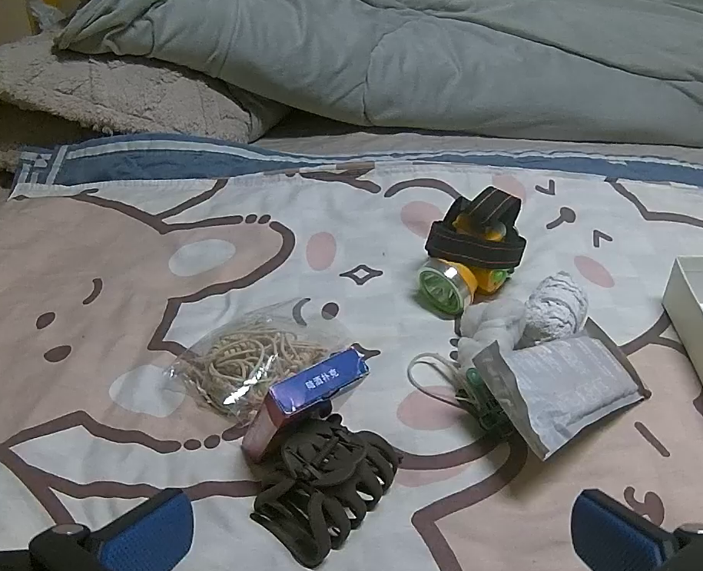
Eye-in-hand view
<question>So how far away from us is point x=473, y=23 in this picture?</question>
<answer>Relative to the camera, point x=473, y=23 sits at a depth of 77.6 cm.</answer>
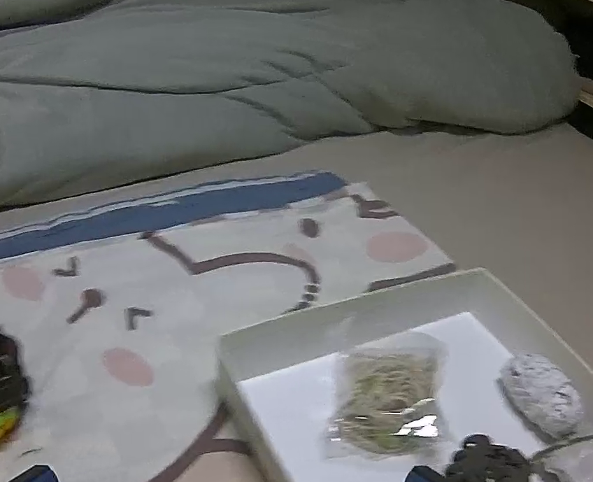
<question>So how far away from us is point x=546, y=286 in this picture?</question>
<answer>Relative to the camera, point x=546, y=286 sits at a depth of 58.8 cm.</answer>
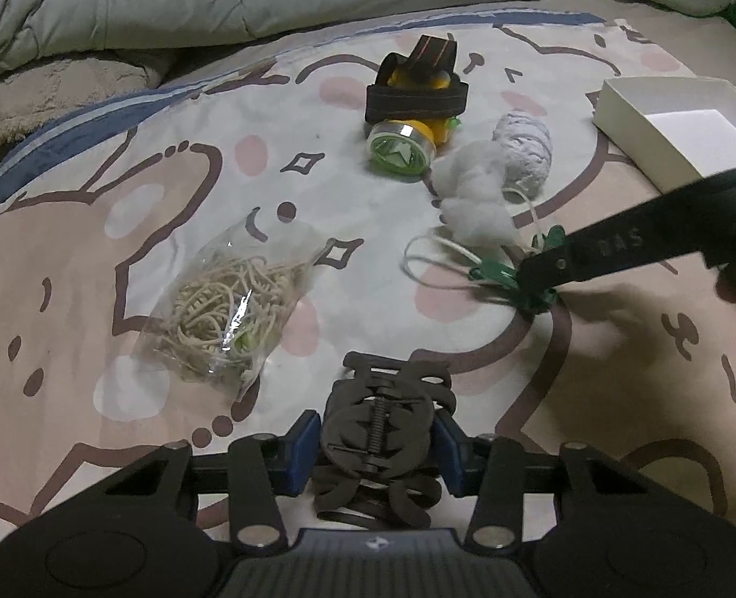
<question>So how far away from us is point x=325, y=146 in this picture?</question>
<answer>Relative to the camera, point x=325, y=146 sits at a depth of 31.4 cm.</answer>
